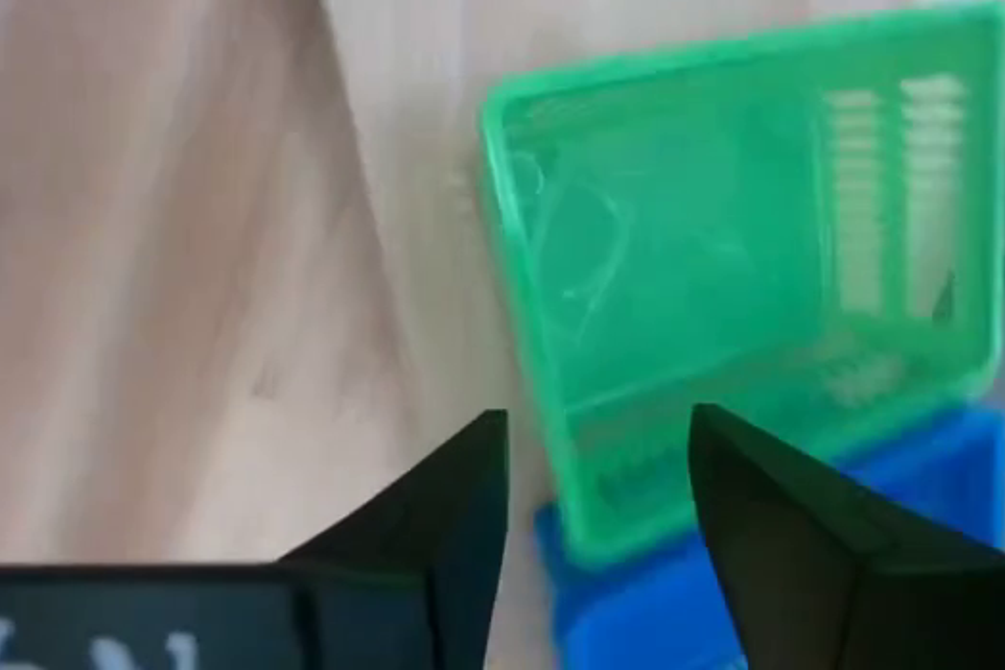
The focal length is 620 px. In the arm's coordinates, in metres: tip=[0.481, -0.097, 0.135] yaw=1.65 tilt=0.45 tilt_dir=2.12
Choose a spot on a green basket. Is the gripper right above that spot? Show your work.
Green basket: at (748, 192)
Spot straight below the gripper: (448, 337)
Gap right in the image ≈ 0.117 m
Gap up in the image ≈ 0.049 m
Image right, in the arm's axes = (cos(yaw), sin(yaw)) = (cos(1.65), sin(1.65)) = (-0.079, 0.997)
Image up, in the arm's axes = (-sin(yaw), cos(yaw)) = (-0.997, -0.079)
Move = gap right × image right + gap up × image up = 0.117 × (-0.079, 0.997) + 0.049 × (-0.997, -0.079) = (-0.058, 0.113) m
New position = tip + move = (0.481, -0.097) + (-0.058, 0.113) = (0.423, 0.016) m
Length of the move = √((-0.058)² + 0.113²) = 0.127 m
Lined up (within 0.02 m)? 0.127 ≥ 0.02, so no
